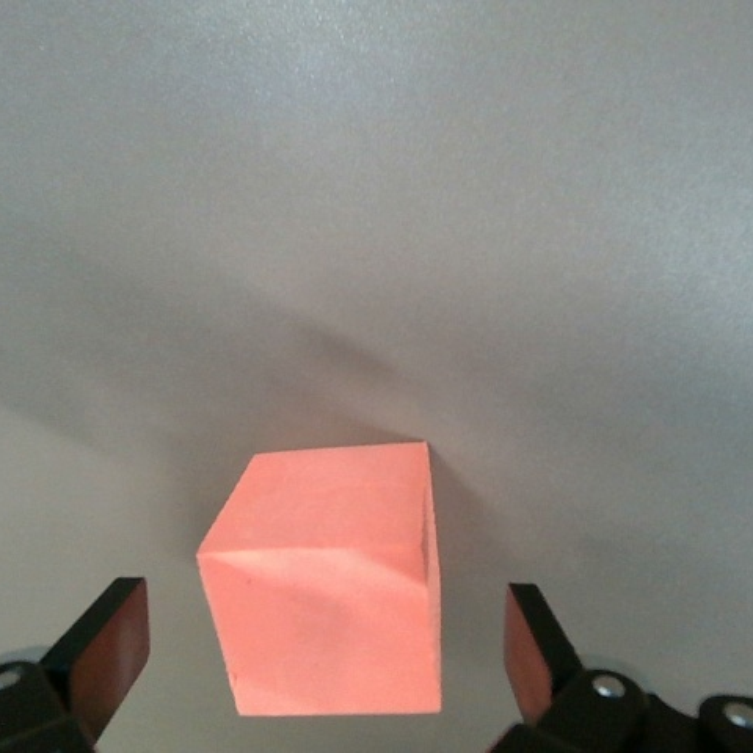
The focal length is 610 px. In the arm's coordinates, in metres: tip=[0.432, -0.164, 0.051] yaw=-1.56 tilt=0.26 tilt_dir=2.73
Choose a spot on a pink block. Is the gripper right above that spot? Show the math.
Pink block: pixel (317, 557)
Spot straight below the gripper: (328, 609)
Offset right in the picture ≈ -0.003 m
Offset up in the picture ≈ 0.016 m
Picture right, in the arm's axes = (cos(yaw), sin(yaw)) = (cos(-1.56), sin(-1.56)) = (0.011, -1.000)
Picture up, in the arm's axes = (-sin(yaw), cos(yaw)) = (1.000, 0.011)
Move = offset right × picture right + offset up × picture up = -0.003 × (0.011, -1.000) + 0.016 × (1.000, 0.011) = (0.016, 0.003) m
New position = tip + move = (0.432, -0.164) + (0.016, 0.003) = (0.448, -0.161) m
Length of the move = √(0.016² + 0.003²) = 0.016 m
Lined up (within 0.02 m)? 0.016 < 0.02, so yes
